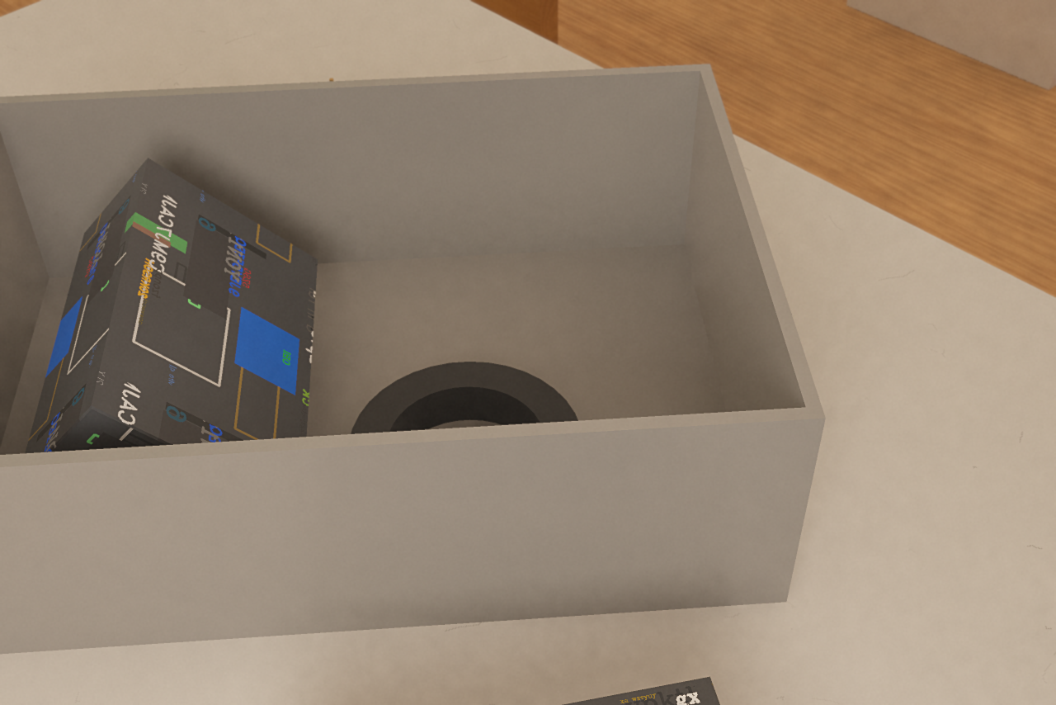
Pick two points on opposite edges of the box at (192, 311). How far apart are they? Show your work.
Physical size ≈ 11.8 cm
Edge pixels: (65, 304), (313, 319)
Apparent size = √((313 − 65)² + (319 − 304)²) = 248 px
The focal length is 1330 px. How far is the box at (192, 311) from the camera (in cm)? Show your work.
Distance from the camera = focal length × physical size ÷ apparent size = 1330 × 11.8 ÷ 248 = 63.3 cm
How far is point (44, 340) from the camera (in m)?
0.725
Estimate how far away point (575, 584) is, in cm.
57.9
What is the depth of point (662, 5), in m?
2.634
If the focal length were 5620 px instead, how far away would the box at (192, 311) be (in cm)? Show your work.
Distance from the camera = focal length × physical size ÷ apparent size = 5620 × 11.8 ÷ 248 = 267.4 cm
